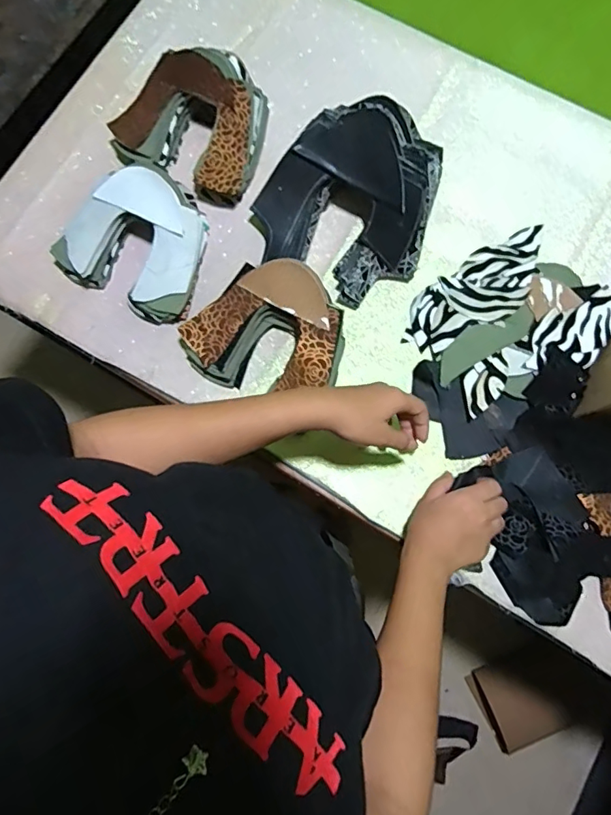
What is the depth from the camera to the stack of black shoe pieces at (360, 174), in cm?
58.9
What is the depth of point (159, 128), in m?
0.573
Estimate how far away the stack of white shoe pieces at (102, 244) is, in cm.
59.6
